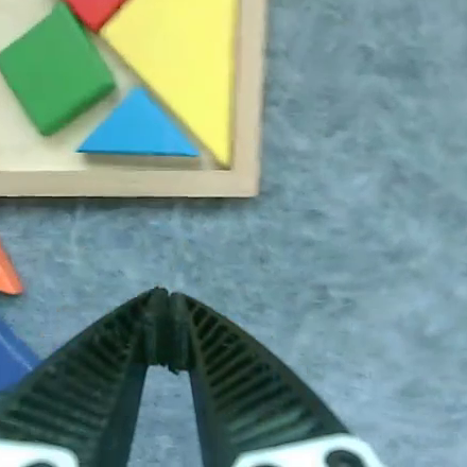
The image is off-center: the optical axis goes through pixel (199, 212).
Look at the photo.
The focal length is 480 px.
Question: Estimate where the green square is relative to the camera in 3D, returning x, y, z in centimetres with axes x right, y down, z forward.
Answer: (-5.4, -5.3, 17.8)

